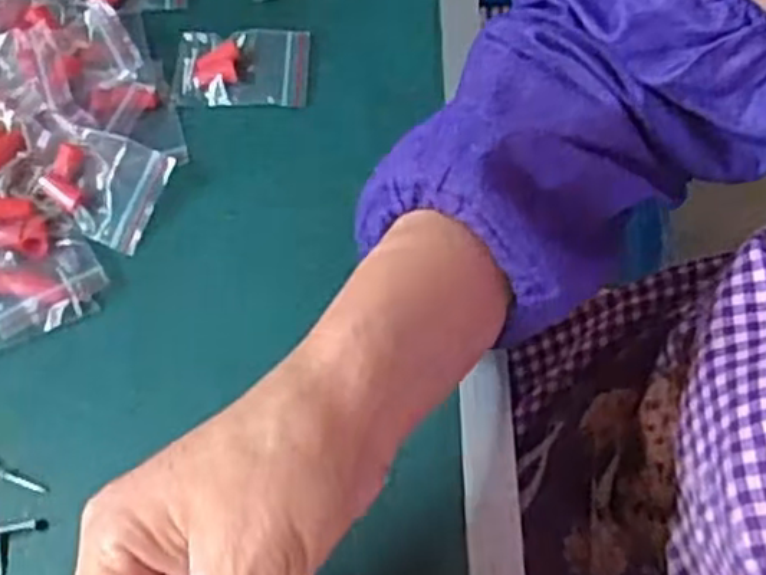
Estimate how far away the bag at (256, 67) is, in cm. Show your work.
Endpoints: (176, 68), (309, 68)
True span ≈ 6.7 cm
Apparent span = 309 - 176 = 133 px
Focal length ≈ 960 px
Depth = focal length * true span / apparent span = 960 * 6.7 / 133 = 48.4 cm
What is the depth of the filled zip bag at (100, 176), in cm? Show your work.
Endpoints: (34, 124), (168, 183)
True span ≈ 6.7 cm
Apparent span = sqrt((168 - 34)^2 + (183 - 124)^2) = 146 px
Depth = focal length * true span / apparent span = 960 * 6.7 / 146 = 44.1 cm
